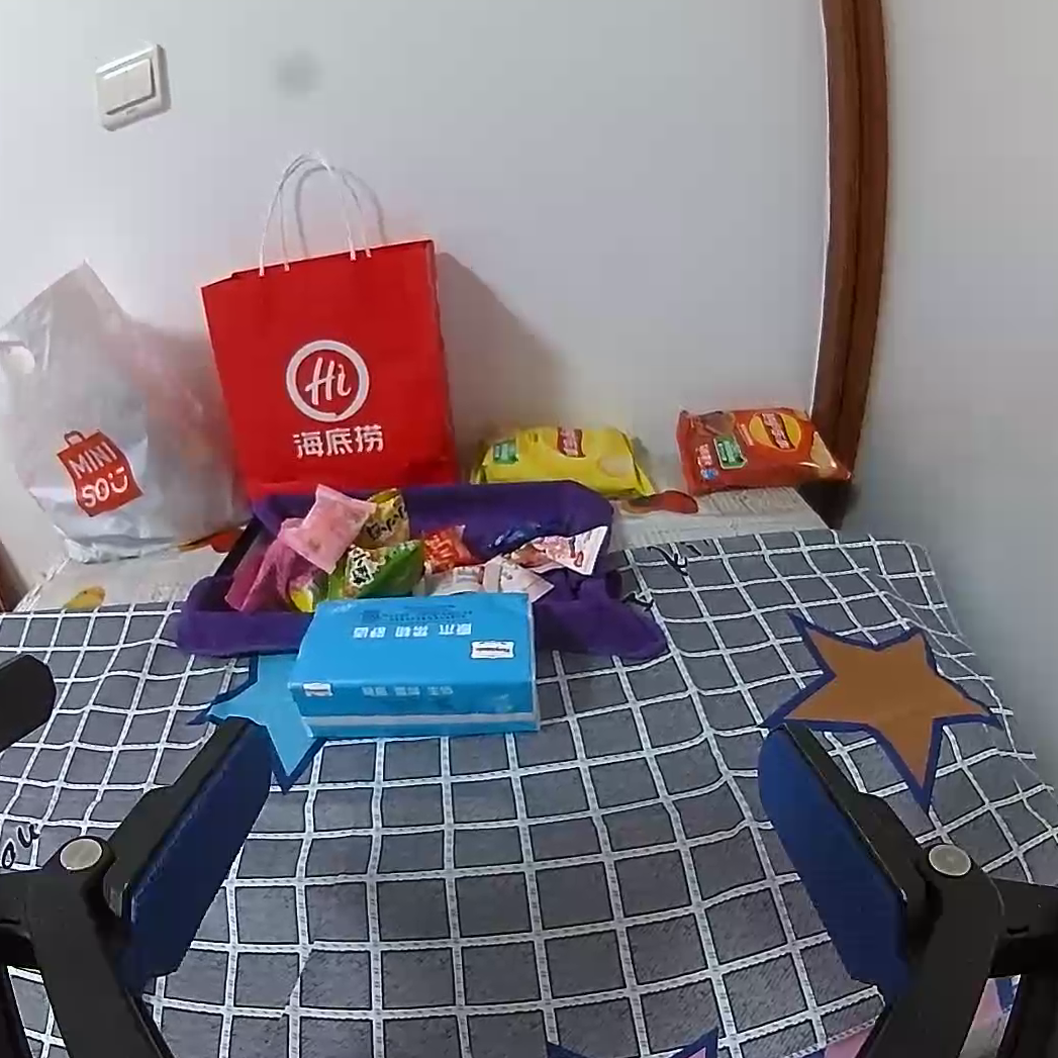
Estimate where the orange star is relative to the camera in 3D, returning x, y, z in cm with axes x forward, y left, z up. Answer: (38.9, -27.0, -9.8)
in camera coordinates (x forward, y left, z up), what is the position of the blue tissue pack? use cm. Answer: (37.6, 4.7, -6.9)
